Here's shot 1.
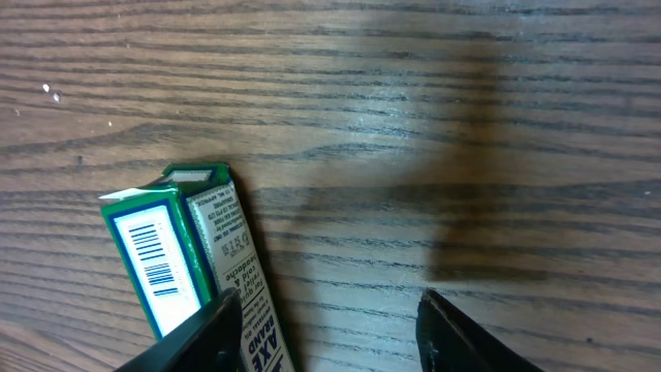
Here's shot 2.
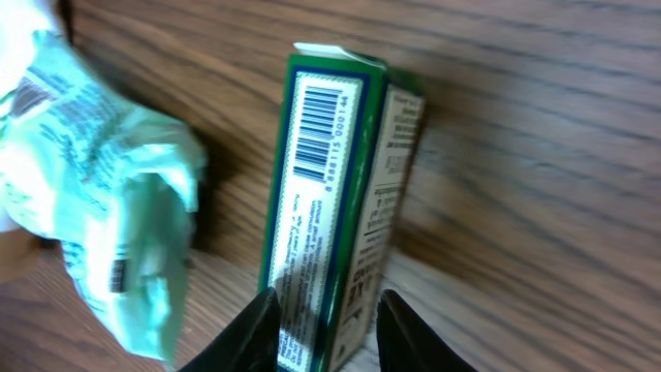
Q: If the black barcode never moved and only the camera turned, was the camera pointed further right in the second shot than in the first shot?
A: No.
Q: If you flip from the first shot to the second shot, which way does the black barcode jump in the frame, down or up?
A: Up.
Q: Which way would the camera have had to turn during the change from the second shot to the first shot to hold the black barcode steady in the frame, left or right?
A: Left.
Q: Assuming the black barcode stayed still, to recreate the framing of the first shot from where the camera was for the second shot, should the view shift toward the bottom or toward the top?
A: Toward the top.
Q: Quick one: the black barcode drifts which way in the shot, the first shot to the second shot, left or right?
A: Right.
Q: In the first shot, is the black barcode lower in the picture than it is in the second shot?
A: Yes.
